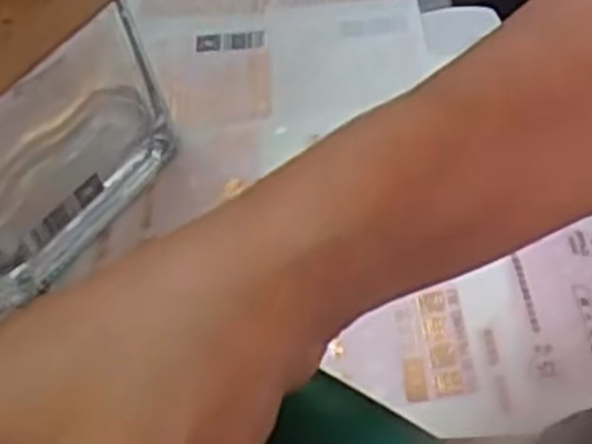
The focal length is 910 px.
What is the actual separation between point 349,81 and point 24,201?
0.516 feet

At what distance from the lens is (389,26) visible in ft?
1.513

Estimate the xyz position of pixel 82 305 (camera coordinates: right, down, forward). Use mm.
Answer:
(-44, 17, 204)

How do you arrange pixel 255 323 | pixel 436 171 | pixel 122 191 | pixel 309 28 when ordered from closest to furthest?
pixel 255 323, pixel 436 171, pixel 122 191, pixel 309 28

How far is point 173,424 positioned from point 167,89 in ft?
0.942

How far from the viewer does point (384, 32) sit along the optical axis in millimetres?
459

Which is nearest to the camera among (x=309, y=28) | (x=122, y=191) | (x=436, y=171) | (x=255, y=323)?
(x=255, y=323)

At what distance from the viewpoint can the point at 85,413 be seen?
19.1 cm

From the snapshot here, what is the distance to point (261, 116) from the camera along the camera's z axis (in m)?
0.435

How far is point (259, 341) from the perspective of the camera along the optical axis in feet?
0.651

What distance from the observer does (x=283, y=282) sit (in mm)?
203

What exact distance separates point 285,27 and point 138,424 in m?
0.314

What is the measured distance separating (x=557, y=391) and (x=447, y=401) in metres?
0.041

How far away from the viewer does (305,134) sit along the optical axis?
425mm

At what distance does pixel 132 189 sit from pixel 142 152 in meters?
0.018

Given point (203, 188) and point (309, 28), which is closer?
point (203, 188)

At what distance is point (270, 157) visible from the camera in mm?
422

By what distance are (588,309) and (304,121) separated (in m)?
0.159

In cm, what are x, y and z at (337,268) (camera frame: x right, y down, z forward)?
(1.0, 1.0, 21.1)

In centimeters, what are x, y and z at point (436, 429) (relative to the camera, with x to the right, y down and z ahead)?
(4.9, 7.1, 31.7)

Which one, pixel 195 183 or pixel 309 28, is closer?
pixel 195 183

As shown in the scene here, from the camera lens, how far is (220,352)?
193mm
